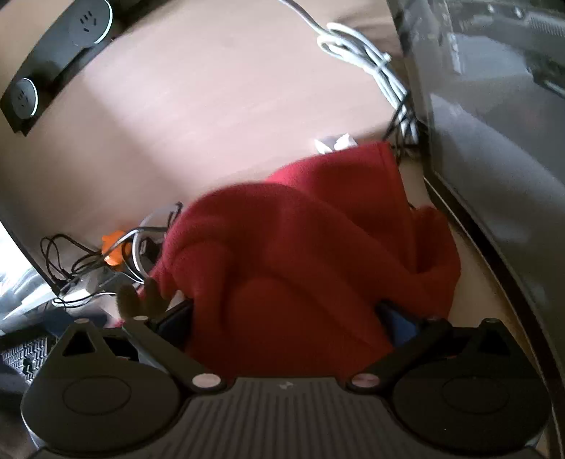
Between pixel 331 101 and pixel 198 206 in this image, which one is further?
pixel 331 101

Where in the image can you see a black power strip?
(58, 59)

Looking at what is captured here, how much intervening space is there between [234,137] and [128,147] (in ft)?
0.451

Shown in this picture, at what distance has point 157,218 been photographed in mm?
340

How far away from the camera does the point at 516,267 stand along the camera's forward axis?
125mm

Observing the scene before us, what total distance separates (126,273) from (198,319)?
0.931 feet

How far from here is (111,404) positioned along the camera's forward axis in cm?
4.2

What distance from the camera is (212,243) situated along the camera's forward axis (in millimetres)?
129

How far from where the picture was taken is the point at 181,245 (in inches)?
5.30

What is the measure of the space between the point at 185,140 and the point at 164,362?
0.910ft

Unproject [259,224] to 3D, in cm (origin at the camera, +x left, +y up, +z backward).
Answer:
(1.1, 0.2, -13.2)

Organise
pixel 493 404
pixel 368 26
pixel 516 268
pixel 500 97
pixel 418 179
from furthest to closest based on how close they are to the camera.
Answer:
pixel 418 179 > pixel 368 26 > pixel 516 268 > pixel 500 97 > pixel 493 404

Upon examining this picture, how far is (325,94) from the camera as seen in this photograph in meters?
0.254

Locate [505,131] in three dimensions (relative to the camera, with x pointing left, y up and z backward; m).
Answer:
(-0.122, 0.056, -0.104)

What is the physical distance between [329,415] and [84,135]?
38.6 centimetres

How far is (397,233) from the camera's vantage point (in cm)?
15.2

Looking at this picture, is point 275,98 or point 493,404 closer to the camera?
point 493,404

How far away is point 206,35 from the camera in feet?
0.695
